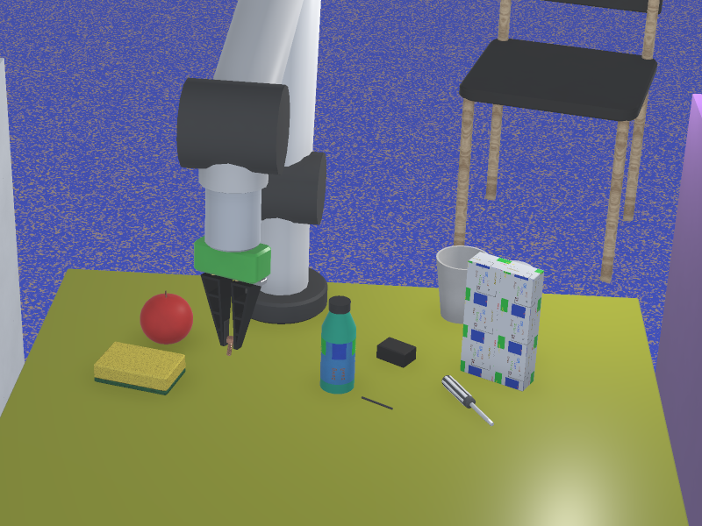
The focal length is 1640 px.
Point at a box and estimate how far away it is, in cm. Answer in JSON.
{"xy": [501, 320], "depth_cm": 226.8}
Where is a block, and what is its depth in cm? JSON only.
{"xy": [396, 351], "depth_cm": 233.9}
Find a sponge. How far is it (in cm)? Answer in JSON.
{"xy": [139, 368], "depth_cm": 226.3}
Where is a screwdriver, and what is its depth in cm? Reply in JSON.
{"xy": [463, 396], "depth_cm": 225.0}
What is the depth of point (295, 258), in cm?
243.3
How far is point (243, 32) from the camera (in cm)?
203.8
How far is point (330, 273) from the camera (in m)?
4.097
